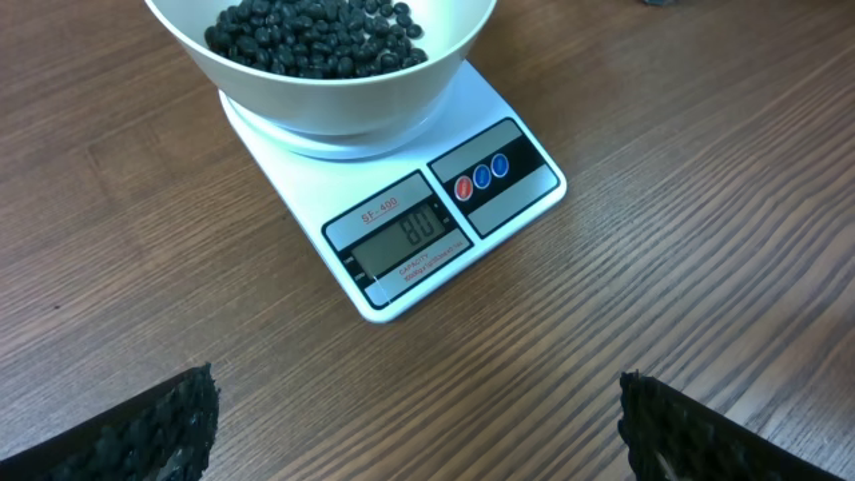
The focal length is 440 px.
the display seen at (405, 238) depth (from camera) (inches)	10
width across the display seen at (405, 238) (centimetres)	2
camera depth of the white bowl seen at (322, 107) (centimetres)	19
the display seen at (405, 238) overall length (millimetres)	51
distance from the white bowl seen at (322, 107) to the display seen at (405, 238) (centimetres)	9
